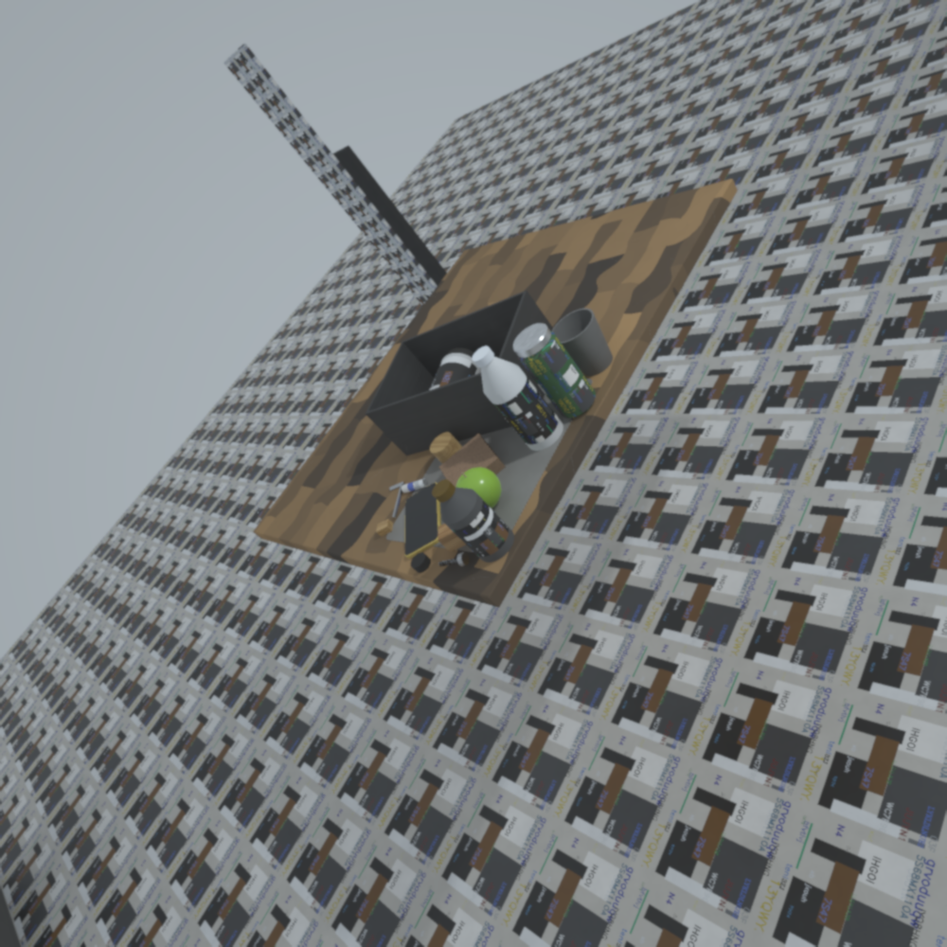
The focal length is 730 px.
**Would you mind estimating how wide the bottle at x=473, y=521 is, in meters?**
0.058

